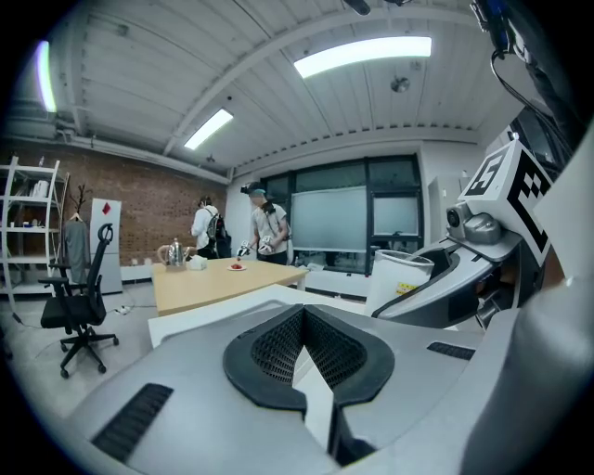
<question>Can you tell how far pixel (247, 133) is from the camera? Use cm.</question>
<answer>Pixel (247, 133) sits about 207.0 cm away.</answer>
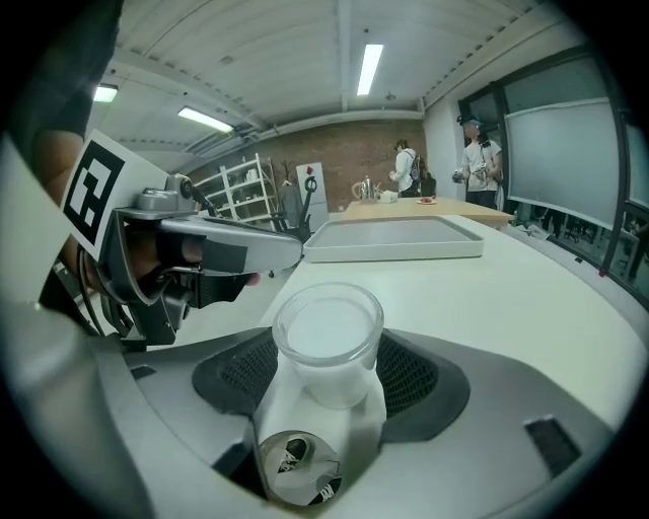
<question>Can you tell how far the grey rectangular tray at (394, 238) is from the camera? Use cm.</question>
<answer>The grey rectangular tray at (394, 238) sits about 33.5 cm away.</answer>
